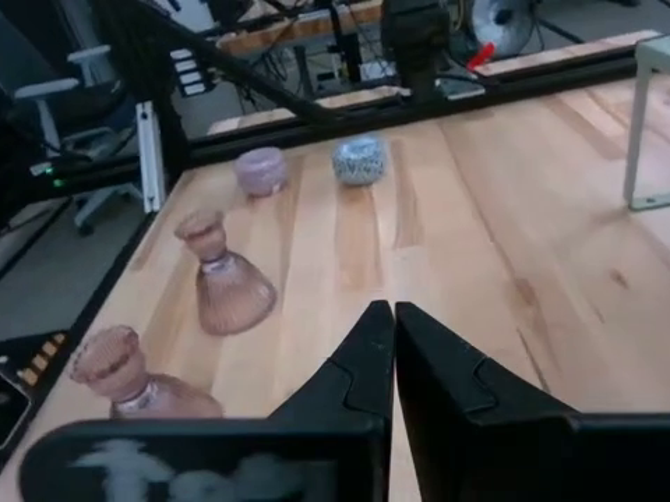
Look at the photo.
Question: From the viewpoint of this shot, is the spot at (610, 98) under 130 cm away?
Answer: Yes.

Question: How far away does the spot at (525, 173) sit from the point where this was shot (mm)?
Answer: 458 mm.

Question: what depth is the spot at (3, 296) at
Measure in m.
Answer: 2.178 m.

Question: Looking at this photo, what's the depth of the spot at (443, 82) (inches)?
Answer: 24.7 in.

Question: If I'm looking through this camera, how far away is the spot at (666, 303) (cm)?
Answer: 29.3 cm.

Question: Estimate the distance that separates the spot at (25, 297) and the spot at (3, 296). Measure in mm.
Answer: 150 mm.

